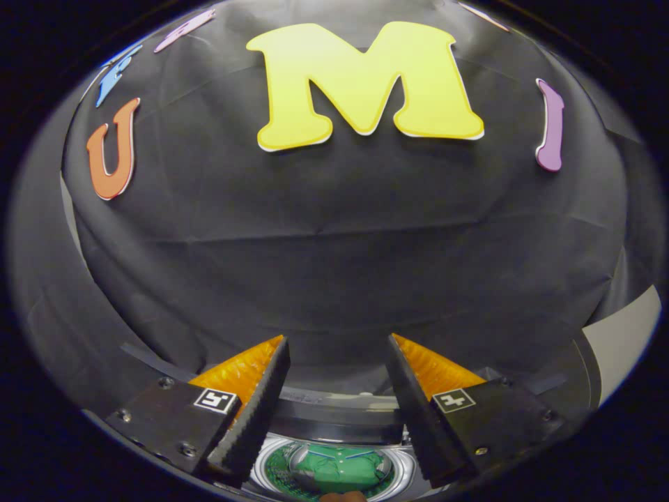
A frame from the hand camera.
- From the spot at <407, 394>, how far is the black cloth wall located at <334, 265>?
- 34.4 centimetres
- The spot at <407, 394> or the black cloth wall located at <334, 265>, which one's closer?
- the spot at <407, 394>
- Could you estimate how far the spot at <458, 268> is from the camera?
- 41.0 centimetres
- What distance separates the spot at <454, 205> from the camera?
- 33.6 centimetres
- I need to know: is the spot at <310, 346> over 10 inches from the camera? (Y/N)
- Y
